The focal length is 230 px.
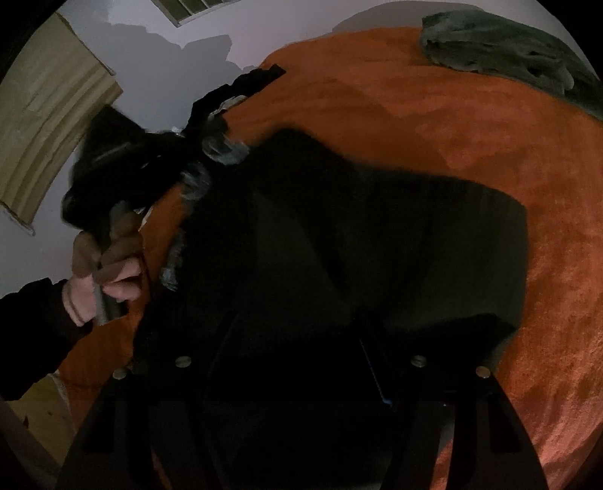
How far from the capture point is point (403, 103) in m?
0.210

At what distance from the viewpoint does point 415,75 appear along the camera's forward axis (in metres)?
0.232

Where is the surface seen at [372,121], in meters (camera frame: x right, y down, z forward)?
(0.078, -0.143, 0.215)

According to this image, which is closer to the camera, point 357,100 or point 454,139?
point 454,139

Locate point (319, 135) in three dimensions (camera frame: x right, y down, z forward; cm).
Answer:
(2.1, -13.5, 24.3)

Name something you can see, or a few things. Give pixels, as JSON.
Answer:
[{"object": "black garment", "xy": [414, 245]}, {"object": "cardboard sheet", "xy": [45, 132]}, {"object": "orange blanket", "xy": [490, 132]}, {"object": "crumpled grey-green cloth", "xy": [508, 49]}]

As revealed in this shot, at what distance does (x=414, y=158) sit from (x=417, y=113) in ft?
0.263

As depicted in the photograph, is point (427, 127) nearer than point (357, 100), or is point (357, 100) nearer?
point (427, 127)

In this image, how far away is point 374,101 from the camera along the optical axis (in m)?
0.235

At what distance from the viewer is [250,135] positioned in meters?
0.336

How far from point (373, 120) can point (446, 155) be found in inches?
3.84

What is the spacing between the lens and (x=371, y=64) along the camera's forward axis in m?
0.304

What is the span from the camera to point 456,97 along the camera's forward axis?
0.580 ft

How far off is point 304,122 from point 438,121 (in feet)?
0.563

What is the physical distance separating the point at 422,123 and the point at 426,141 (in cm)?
3.3

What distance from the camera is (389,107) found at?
0.707 ft

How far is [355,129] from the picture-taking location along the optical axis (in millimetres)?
218
